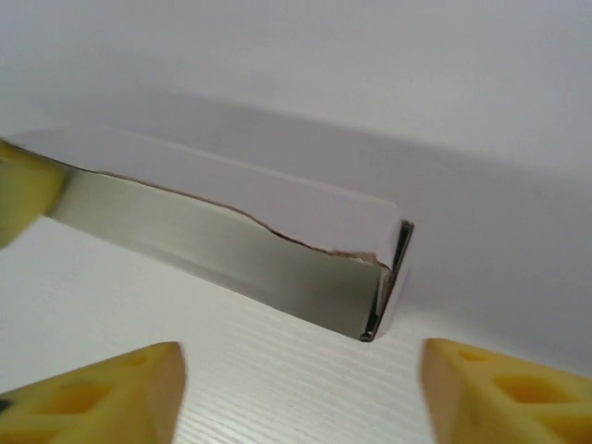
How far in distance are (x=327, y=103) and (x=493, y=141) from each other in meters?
0.107

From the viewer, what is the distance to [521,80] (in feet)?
0.720

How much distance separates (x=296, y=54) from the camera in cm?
26.7

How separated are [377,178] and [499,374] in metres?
0.163

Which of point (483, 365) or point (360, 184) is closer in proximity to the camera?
point (483, 365)

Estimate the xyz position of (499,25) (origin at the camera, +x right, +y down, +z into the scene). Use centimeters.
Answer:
(13.2, -12.8, 23.3)

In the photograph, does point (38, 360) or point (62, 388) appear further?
point (38, 360)

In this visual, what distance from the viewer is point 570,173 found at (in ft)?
0.649

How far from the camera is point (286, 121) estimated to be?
252 millimetres

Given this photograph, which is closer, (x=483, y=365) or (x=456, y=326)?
(x=483, y=365)

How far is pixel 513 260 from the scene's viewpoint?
193 millimetres

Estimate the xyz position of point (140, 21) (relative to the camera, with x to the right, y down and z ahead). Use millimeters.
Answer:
(-141, -178, 319)

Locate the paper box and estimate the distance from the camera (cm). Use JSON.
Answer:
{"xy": [250, 250], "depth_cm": 23.1}

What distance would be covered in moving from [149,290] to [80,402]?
0.178 meters

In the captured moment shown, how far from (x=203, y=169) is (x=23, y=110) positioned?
203 mm

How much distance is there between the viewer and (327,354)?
20.2cm

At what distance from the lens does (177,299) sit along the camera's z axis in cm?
23.4

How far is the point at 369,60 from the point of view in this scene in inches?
9.84
